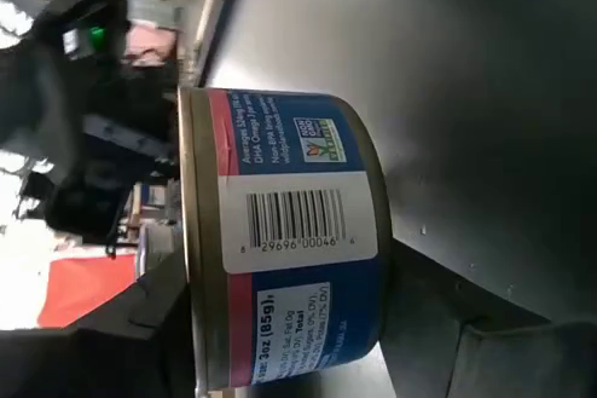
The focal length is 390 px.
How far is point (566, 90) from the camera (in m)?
0.129
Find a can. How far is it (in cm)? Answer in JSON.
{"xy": [288, 220], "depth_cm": 8.0}
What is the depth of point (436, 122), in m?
0.183
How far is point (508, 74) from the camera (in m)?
0.150
